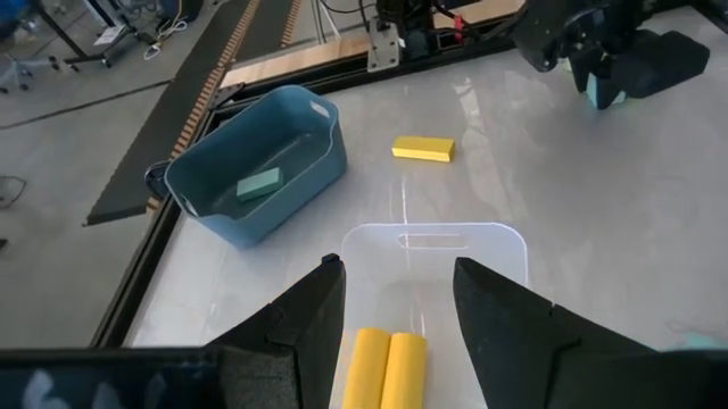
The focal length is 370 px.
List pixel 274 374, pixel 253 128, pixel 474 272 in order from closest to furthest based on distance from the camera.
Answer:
pixel 274 374 < pixel 474 272 < pixel 253 128

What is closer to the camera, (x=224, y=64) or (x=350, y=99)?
(x=350, y=99)

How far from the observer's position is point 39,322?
174.7 centimetres

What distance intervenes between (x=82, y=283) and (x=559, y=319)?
2.322 metres

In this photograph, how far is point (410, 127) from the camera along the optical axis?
0.494m

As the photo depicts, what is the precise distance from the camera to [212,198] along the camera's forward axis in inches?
19.54

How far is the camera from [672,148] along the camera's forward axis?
0.361m

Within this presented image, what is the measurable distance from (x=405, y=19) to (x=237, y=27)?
132.45 inches

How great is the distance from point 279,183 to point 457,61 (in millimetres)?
324

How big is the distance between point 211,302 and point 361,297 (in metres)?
0.176

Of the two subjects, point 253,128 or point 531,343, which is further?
point 253,128

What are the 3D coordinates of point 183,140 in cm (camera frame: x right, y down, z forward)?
(-118.3, -43.6, 236.0)

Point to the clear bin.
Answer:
(501, 244)

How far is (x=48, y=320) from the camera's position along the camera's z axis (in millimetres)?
1737

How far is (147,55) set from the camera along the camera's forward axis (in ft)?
11.683

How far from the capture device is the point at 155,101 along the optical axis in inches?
112.91

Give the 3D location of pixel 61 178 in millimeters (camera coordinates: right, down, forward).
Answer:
(-2136, -203, 2547)

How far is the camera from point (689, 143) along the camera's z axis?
0.359 m
